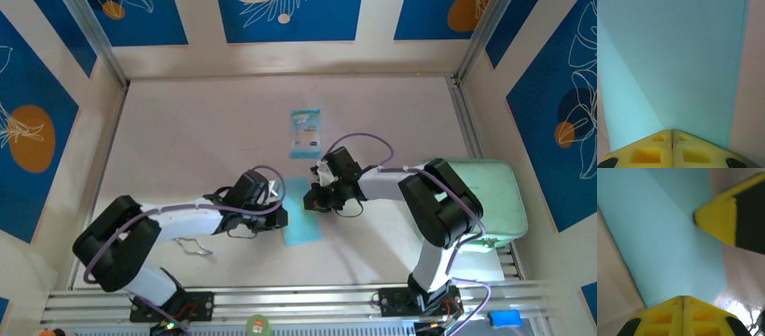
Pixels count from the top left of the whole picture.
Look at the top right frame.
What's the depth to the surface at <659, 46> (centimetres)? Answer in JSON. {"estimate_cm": 8.6}
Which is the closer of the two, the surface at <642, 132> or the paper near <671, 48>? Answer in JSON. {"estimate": "paper near <671, 48>"}
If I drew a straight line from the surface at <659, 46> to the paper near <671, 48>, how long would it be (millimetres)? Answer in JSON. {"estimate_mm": 7}
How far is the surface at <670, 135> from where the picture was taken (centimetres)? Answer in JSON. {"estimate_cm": 8.4}
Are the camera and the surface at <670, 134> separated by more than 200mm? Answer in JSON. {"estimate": false}
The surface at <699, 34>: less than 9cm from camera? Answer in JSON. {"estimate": true}
